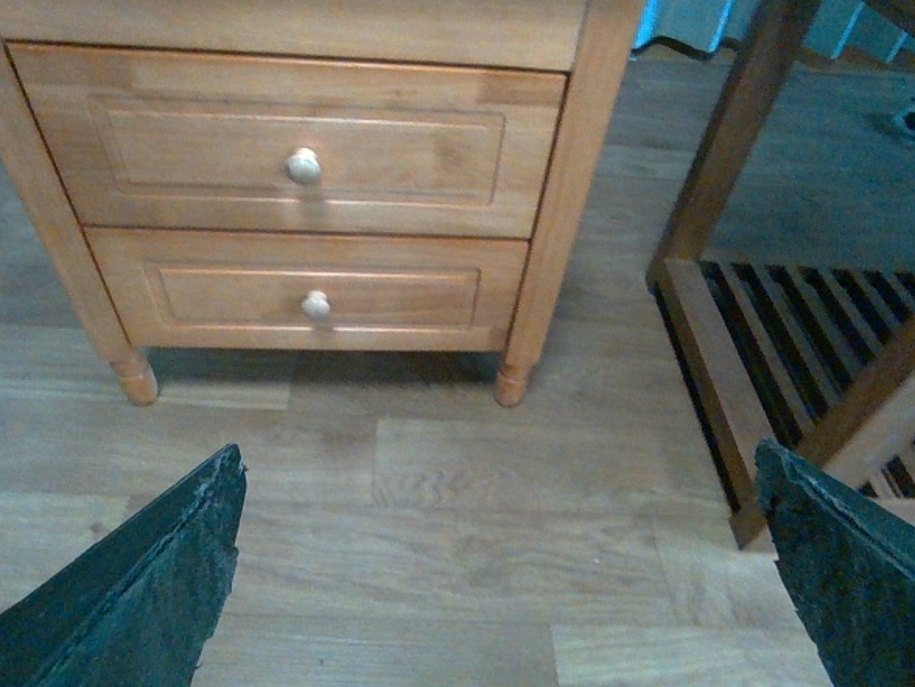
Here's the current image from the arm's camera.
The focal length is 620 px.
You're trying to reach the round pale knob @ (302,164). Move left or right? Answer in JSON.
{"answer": "left"}
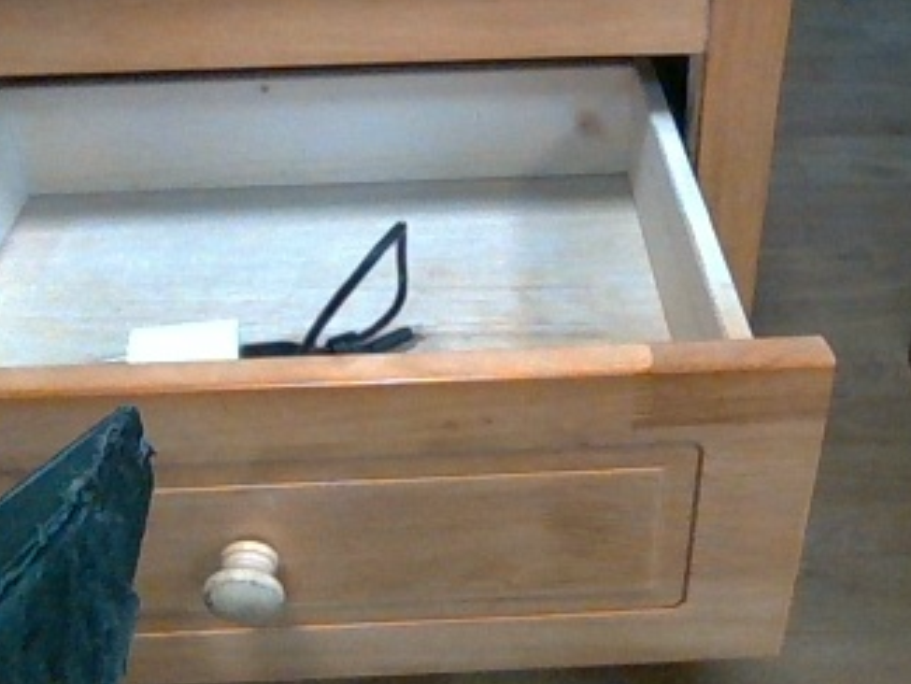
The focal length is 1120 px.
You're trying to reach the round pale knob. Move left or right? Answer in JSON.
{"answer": "left"}
